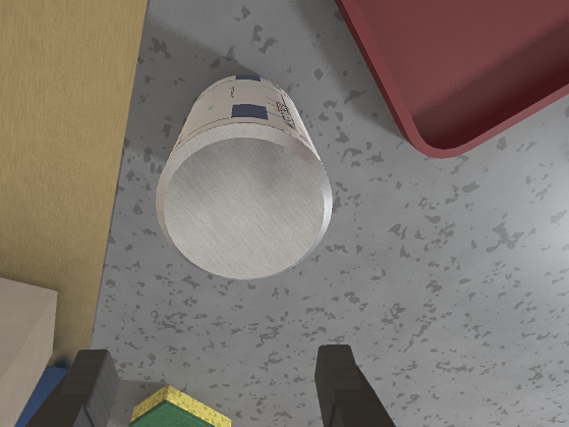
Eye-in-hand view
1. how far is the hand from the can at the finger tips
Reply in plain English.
Distance from the fingertips to the can: 69 millimetres.
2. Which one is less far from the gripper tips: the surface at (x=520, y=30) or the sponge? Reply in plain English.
Out of the surface at (x=520, y=30) and the sponge, the TCP is closer to the surface at (x=520, y=30).
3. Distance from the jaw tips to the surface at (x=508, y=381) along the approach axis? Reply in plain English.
The remaining forward travel before the fingers are even with the surface at (x=508, y=381) is 162 millimetres.
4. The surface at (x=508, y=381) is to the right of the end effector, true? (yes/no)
Yes.
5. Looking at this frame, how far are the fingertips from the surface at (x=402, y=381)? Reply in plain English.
The straight-line distance between the gripper tips and the surface at (x=402, y=381) is 345 millimetres.
